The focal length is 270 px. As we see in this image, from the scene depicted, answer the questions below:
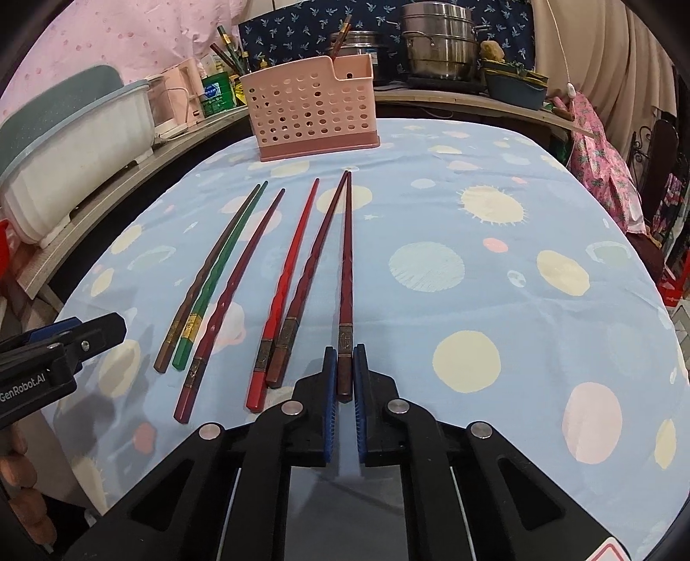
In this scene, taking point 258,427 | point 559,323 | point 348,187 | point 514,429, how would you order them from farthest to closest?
1. point 348,187
2. point 559,323
3. point 514,429
4. point 258,427

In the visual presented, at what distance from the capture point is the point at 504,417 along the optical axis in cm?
9.6

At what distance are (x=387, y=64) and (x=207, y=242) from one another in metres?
1.067

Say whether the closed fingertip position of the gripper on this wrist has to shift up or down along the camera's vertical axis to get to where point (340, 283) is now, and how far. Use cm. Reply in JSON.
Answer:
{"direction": "up", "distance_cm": 4.1}

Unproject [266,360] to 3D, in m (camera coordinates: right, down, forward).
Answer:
(-0.042, 0.036, 0.131)

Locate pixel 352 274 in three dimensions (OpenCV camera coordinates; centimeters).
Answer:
(0.4, -1.0, 17.1)

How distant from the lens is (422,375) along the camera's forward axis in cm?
11.9

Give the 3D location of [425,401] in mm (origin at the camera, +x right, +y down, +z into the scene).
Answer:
(36, 50, 110)

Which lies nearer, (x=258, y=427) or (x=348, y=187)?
(x=258, y=427)

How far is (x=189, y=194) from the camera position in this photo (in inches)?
13.16

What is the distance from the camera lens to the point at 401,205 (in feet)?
0.719

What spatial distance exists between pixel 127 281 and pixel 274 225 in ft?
0.573

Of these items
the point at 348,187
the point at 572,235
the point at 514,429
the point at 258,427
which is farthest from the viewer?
the point at 348,187

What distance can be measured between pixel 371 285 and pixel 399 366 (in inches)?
2.21

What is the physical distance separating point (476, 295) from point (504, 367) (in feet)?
0.156

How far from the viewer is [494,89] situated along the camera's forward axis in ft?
1.961

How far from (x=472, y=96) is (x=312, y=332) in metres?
0.923

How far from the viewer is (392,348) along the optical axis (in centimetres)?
13.2

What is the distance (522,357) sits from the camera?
11.4 centimetres

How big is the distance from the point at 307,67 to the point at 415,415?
38.4 cm

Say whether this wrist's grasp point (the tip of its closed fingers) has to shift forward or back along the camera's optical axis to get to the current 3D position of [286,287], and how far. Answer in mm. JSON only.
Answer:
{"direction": "forward", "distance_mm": 39}

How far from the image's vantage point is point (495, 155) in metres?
0.296

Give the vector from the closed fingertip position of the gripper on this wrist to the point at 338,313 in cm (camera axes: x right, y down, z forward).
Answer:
(-0.6, -2.3, 2.2)

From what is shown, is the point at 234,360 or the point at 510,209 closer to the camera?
the point at 234,360

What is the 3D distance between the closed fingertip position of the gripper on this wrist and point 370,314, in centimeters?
3.2

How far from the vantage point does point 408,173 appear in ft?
0.862

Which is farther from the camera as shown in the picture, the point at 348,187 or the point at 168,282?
the point at 348,187
